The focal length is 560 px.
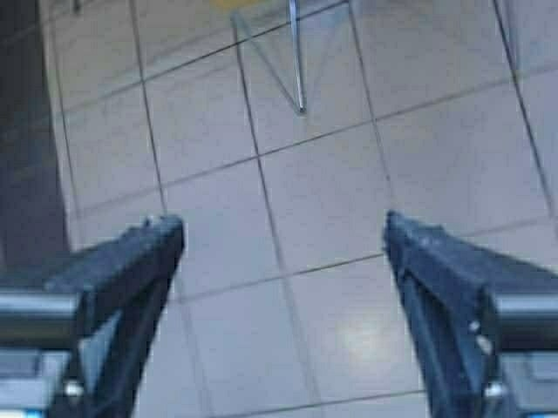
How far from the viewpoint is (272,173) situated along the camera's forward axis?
1.310 metres

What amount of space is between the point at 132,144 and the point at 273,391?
0.708 m

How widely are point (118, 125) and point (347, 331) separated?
0.785 meters

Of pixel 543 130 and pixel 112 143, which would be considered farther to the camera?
pixel 112 143

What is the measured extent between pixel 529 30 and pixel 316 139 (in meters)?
0.484

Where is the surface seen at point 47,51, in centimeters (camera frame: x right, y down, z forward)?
(-70.9, -40.1, 156.3)

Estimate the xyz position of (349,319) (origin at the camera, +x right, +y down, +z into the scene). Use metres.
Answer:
(0.099, 0.269, 1.232)

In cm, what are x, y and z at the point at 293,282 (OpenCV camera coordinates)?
(-2.3, 19.7, 128.8)

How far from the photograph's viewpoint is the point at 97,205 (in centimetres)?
149.1

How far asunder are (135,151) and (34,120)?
0.360m

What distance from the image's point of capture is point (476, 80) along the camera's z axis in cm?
112.2

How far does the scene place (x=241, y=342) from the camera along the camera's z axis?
1330 mm

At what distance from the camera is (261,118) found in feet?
4.336

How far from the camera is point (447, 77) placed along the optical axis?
3.773 ft

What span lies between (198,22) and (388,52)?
49.1cm

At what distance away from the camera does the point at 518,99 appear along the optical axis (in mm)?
1082

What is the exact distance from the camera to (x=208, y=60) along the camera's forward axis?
1379mm

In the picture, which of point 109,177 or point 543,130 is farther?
point 109,177

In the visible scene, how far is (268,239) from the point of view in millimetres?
1312

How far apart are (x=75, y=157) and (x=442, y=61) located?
3.223 ft
